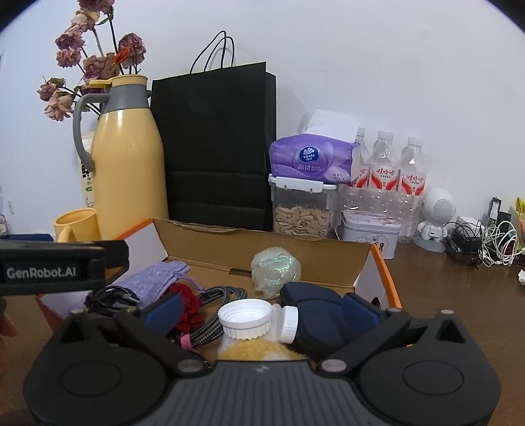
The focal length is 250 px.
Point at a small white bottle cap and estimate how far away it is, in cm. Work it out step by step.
Position in the image: (288, 320)
Opposite edges: (277, 322), (297, 326)
Size in the image = sqrt((297 - 277)**2 + (326 - 322)**2) = 20 px
True size ~ 1.5 cm
Distance = focal length * true size / size in the image = 250 * 1.5 / 20 = 18.8 cm
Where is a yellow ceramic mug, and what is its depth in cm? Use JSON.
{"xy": [77, 225], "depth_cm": 33.7}
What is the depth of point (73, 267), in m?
0.100
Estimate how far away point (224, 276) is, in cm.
34.6
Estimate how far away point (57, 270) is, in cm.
9.1
